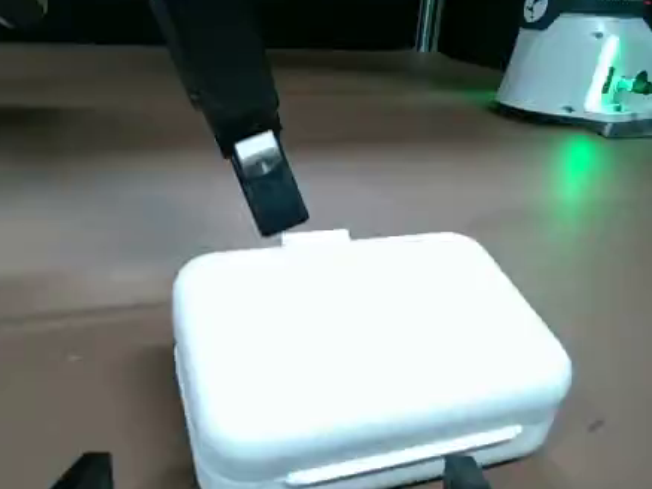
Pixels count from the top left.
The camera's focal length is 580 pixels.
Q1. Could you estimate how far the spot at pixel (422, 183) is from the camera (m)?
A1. 0.428 metres.

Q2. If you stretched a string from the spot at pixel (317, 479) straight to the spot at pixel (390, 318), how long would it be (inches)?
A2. They're about 1.9 inches apart.

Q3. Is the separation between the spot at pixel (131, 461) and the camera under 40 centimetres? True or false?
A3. true

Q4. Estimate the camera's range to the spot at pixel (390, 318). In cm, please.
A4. The depth is 16.7 centimetres.

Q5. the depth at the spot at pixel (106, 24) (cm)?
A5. Maybe 110.5 centimetres.

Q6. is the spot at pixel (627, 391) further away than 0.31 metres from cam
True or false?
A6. false

